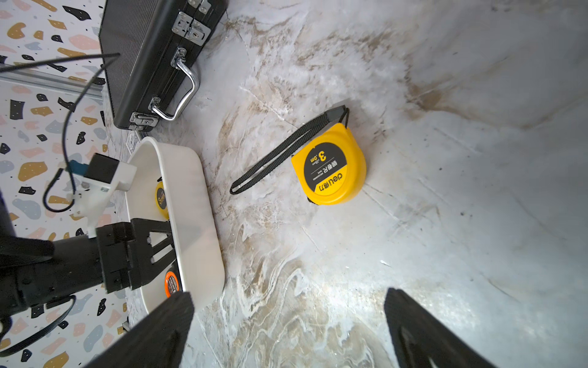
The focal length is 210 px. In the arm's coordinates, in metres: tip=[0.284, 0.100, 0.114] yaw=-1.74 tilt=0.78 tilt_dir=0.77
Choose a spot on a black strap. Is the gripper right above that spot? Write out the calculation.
Black strap: pixel (313, 127)
Where the gripper would land: (366, 244)
Error right in the picture: about -0.048 m
Error up in the picture: about 0.096 m
Picture right, in the arm's axes = (cos(yaw), sin(yaw)) = (cos(-1.74), sin(-1.74)) = (-0.168, -0.986)
Picture up, in the arm's axes = (-sin(yaw), cos(yaw)) = (0.986, -0.168)
Move = error right * picture right + error up * picture up = -0.048 * (-0.168, -0.986) + 0.096 * (0.986, -0.168) = (0.103, 0.031) m
Target = tip + move = (0.284, 0.100) + (0.103, 0.031) = (0.387, 0.131) m
Length of the move = sqrt(0.103^2 + 0.031^2) = 0.108 m
Lined up (within 0.02 m)? 0.108 >= 0.02, so no
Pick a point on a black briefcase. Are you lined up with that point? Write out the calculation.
Black briefcase: pixel (160, 32)
Where the gripper would land: (366, 244)
Error right in the picture: about -0.235 m
Error up in the picture: about 0.220 m
Picture right, in the arm's axes = (cos(yaw), sin(yaw)) = (cos(-1.74), sin(-1.74)) = (-0.168, -0.986)
Picture up, in the arm's axes = (-sin(yaw), cos(yaw)) = (0.986, -0.168)
Move = error right * picture right + error up * picture up = -0.235 * (-0.168, -0.986) + 0.220 * (0.986, -0.168) = (0.256, 0.195) m
Target = tip + move = (0.284, 0.100) + (0.256, 0.195) = (0.540, 0.295) m
Length of the move = sqrt(0.256^2 + 0.195^2) = 0.322 m
Lined up (within 0.02 m)? 0.322 >= 0.02, so no
